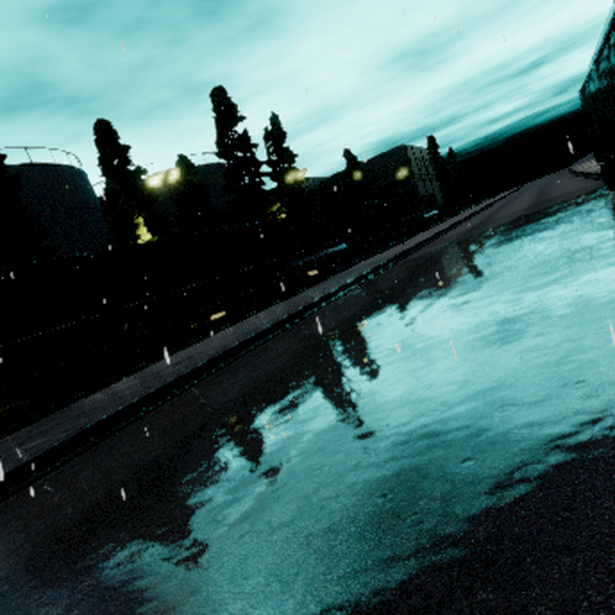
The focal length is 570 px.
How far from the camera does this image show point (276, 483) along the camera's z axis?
14.9 feet

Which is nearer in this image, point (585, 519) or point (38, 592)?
point (585, 519)

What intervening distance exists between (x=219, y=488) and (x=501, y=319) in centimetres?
413

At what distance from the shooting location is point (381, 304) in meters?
13.9

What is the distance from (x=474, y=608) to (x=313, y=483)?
7.26 feet

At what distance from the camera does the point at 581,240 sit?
11200 millimetres

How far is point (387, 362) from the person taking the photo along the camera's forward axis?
24.1 feet

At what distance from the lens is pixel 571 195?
2803cm

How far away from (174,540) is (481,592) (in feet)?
9.03

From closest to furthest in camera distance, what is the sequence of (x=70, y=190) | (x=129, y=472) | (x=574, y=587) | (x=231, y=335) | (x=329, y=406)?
(x=574, y=587) → (x=329, y=406) → (x=129, y=472) → (x=231, y=335) → (x=70, y=190)

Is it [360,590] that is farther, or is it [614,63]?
[614,63]

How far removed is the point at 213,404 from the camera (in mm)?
9443

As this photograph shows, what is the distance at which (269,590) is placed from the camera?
293 cm

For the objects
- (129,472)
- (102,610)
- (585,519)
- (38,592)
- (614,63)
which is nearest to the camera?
(585,519)

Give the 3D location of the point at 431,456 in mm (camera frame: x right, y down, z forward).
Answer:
(856, 1030, 3759)

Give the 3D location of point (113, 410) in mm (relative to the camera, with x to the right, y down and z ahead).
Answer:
(-3625, 2054, 11548)

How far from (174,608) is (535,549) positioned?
2.09 m

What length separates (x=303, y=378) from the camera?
8.61 m

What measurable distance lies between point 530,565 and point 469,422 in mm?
1937

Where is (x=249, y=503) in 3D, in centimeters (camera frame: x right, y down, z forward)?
(-44, 152, 436)

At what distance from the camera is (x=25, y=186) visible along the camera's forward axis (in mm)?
43019

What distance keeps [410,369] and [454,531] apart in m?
3.82

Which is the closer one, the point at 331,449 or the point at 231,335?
the point at 331,449
